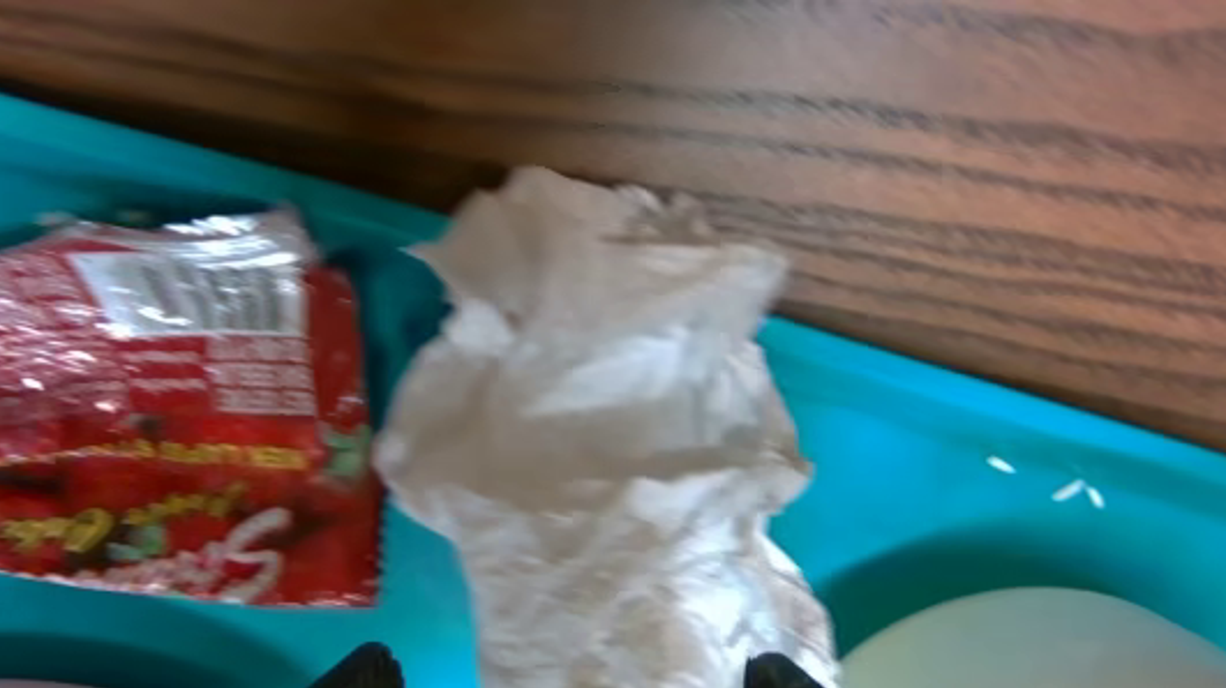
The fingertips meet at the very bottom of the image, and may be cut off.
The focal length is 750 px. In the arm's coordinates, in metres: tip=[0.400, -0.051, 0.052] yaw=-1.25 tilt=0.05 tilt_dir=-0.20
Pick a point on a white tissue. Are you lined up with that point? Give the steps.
White tissue: at (589, 451)
Going straight down, the gripper lands at: (568, 588)
Gap right in the picture ≈ 0.003 m
Gap up in the picture ≈ 0.021 m
Picture right, in the arm's axes = (cos(yaw), sin(yaw)) = (cos(-1.25), sin(-1.25)) = (0.315, -0.949)
Picture up, in the arm's axes = (-sin(yaw), cos(yaw)) = (0.949, 0.315)
Move = gap right * picture right + gap up * picture up = 0.003 * (0.315, -0.949) + 0.021 * (0.949, 0.315) = (0.021, 0.004) m
Target = tip + move = (0.400, -0.051) + (0.021, 0.004) = (0.421, -0.047) m
Distance to move = sqrt(0.021^2 + 0.004^2) = 0.021 m
Lined up (within 0.02 m)? 0.021 >= 0.02, so no
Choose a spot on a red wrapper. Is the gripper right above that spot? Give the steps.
Red wrapper: at (102, 402)
Going straight down, the gripper lands at: (568, 588)
Gap right in the picture ≈ -0.077 m
Gap up in the picture ≈ 0.020 m
Picture right, in the arm's axes = (cos(yaw), sin(yaw)) = (cos(-1.25), sin(-1.25)) = (0.315, -0.949)
Picture up, in the arm's axes = (-sin(yaw), cos(yaw)) = (0.949, 0.315)
Move = gap right * picture right + gap up * picture up = -0.077 * (0.315, -0.949) + 0.020 * (0.949, 0.315) = (-0.005, 0.079) m
Target = tip + move = (0.400, -0.051) + (-0.005, 0.079) = (0.395, 0.028) m
Distance to move = sqrt((-0.005)^2 + 0.079^2) = 0.079 m
Lined up (within 0.02 m)? 0.079 >= 0.02, so no
